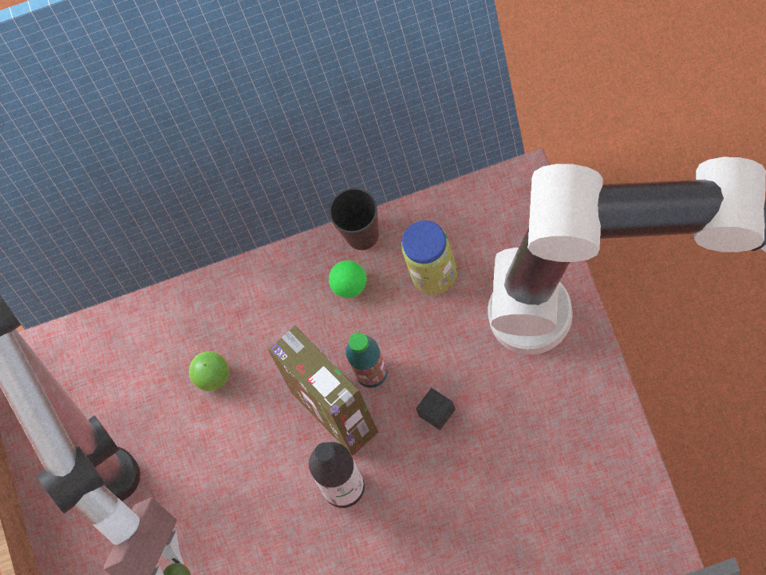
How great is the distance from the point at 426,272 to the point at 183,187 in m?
0.686

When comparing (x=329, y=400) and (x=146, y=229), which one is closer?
(x=329, y=400)

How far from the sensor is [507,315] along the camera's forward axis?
12.452 ft

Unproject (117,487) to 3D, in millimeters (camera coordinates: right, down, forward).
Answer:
(-429, 323, 3908)

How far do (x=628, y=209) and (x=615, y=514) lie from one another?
1.816 ft

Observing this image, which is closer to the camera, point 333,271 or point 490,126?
point 333,271

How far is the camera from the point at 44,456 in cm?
343.6

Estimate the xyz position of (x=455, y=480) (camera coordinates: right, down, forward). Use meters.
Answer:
(0.116, 0.309, 3.872)

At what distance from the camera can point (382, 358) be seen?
389.8cm

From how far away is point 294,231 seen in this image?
4.719 m

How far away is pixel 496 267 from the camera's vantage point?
384.6 cm

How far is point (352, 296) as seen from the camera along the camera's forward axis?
3.978 m

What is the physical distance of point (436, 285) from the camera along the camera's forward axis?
12.947ft

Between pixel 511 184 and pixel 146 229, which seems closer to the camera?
pixel 511 184

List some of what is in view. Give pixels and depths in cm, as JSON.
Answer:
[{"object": "ball", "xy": [347, 279], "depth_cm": 395.6}, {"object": "cup", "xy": [356, 217], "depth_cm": 404.0}]

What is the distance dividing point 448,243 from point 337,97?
0.512 m

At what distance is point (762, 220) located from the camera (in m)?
3.609

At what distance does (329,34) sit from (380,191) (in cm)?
66.7
